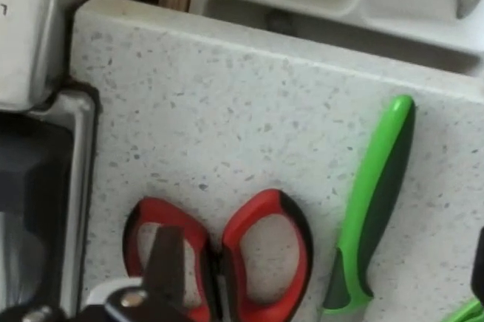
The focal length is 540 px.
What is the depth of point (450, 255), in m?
0.270
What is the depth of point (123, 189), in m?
0.257
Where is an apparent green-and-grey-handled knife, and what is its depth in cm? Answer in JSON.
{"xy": [379, 178], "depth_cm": 23.5}
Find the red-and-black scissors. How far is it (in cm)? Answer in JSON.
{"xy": [258, 320], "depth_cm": 28.3}
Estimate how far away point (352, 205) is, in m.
0.245
